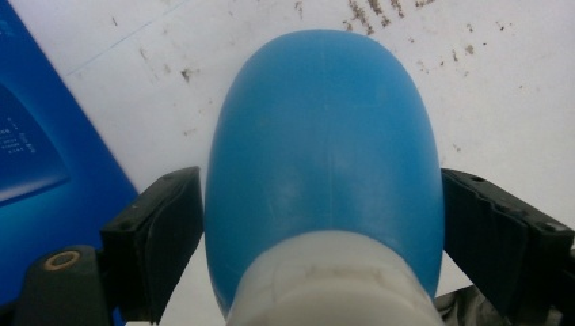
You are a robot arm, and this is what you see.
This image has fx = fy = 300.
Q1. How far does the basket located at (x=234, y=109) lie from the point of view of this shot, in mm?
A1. I can't find the basket in this picture.

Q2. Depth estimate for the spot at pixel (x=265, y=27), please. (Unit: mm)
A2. The depth is 198 millimeters.

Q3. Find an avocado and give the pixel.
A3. I don't see any avocado in this image.

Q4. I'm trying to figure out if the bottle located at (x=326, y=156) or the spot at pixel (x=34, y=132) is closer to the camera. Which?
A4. Should be the bottle located at (x=326, y=156).

